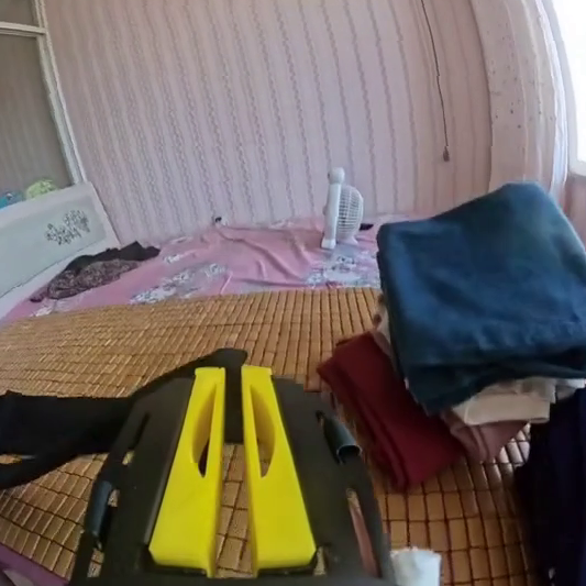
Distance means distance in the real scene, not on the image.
Input: Distance from the spot at x=39, y=299 to the spot at x=158, y=170? No need to be exact. Reply in plain English.
Output: Best guess: 1.29 metres.
Input: Estimate the camera's range to the spot at x=39, y=299. No need to be exact. Reply in plain English.
Output: The spot at x=39, y=299 sits about 1.40 metres away.
Input: Which has the larger distance to the camera, the spot at x=158, y=170 or the spot at x=68, y=339? Reply in plain English.
Output: The spot at x=158, y=170 is the farther one.
